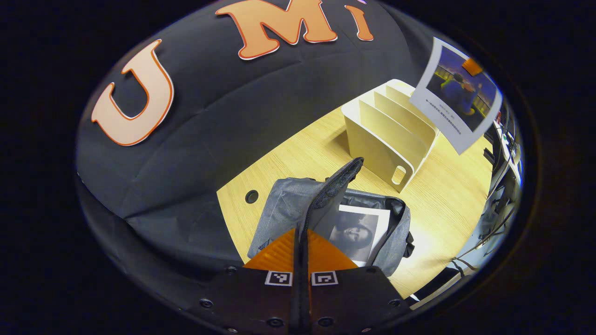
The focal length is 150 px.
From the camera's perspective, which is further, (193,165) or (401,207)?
(193,165)

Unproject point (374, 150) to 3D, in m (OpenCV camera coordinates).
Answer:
(0.196, -0.062, 0.339)

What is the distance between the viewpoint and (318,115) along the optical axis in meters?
0.624

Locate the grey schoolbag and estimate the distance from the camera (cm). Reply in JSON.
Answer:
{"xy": [284, 209], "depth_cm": 42.1}

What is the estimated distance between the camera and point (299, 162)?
55.0 cm

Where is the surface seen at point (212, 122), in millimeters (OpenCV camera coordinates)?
(-254, -168, 372)

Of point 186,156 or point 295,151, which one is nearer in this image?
point 186,156

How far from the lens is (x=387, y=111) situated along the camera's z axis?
15.15 inches

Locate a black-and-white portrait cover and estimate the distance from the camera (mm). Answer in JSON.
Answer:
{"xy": [359, 231], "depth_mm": 327}

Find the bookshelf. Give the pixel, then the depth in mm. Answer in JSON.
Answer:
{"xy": [386, 130], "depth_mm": 357}

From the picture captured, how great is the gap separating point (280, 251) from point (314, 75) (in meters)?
0.589

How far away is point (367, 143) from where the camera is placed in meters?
0.346

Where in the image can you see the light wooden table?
(447, 200)

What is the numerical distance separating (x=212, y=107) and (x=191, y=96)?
81 millimetres

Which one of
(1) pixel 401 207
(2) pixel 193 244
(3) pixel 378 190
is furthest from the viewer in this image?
(2) pixel 193 244

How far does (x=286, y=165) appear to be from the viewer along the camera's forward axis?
562mm

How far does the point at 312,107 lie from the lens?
0.562 m

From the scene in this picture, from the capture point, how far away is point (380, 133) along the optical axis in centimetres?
38.9

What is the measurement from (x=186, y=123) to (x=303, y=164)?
0.425m

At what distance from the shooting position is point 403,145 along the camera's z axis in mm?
336

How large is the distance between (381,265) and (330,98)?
2.319ft
